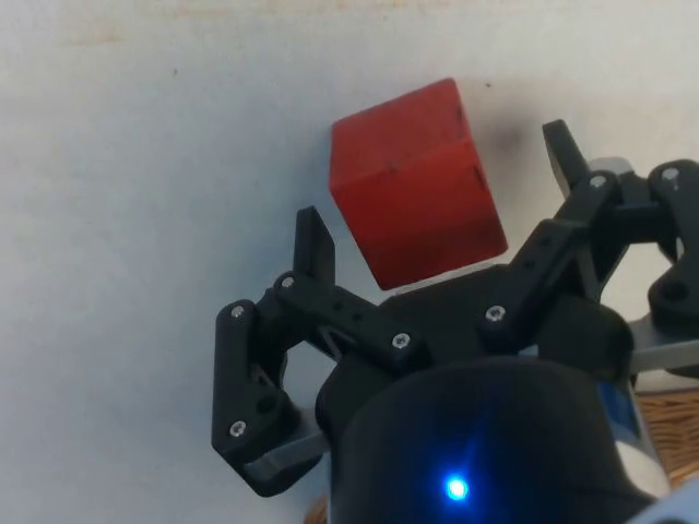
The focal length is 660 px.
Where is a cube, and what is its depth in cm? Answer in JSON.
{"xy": [417, 182], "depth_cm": 21.2}
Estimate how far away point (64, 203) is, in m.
0.28
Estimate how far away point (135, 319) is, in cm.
32.0
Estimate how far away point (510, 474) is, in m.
0.10
